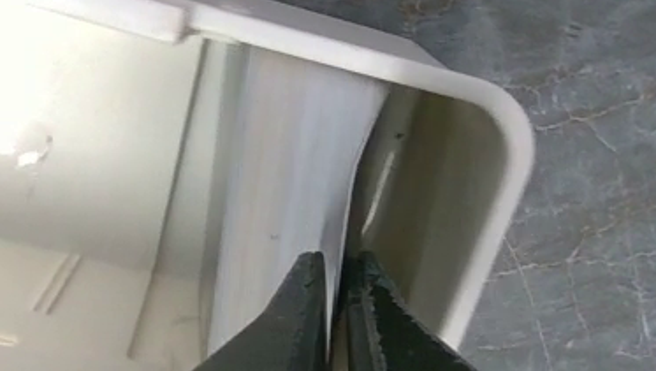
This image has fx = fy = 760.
pixel column 317, row 273 camera range (m): 0.131
measured depth of pixel column 4, row 361 (m): 0.173
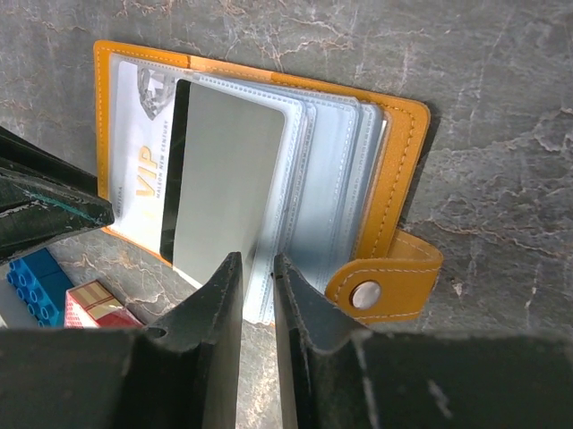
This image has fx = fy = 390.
pixel column 517, row 219 camera range (m): 0.115
measured depth of pixel column 182, row 132 (m): 0.160
